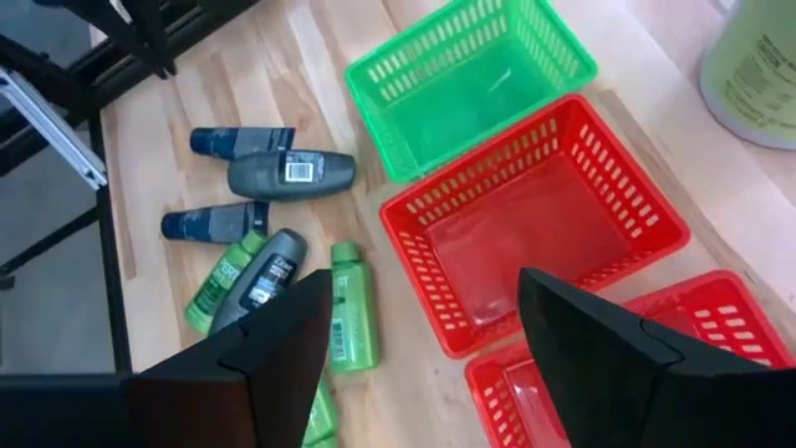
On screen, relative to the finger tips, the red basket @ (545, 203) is higher.
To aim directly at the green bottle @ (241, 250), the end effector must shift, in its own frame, down.
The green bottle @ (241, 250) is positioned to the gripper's left.
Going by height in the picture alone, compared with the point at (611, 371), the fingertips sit higher.
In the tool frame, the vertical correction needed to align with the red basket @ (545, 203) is 3.6 cm down.
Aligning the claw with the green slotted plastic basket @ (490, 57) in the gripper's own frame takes 7.0 cm right and 6.6 cm up.
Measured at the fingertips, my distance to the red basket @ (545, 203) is 21.8 cm.
